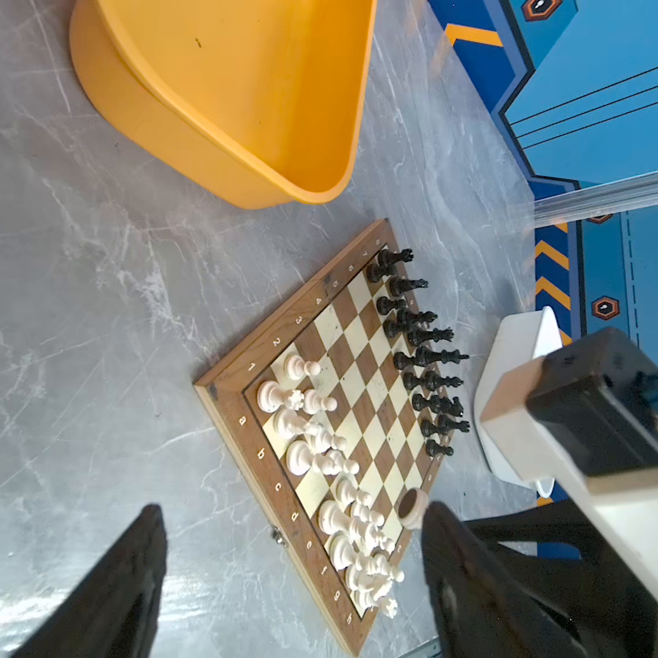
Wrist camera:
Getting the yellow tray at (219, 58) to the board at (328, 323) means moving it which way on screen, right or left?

right

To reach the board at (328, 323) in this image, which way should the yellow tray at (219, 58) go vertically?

down

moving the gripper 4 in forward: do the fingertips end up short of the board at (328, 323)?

Yes

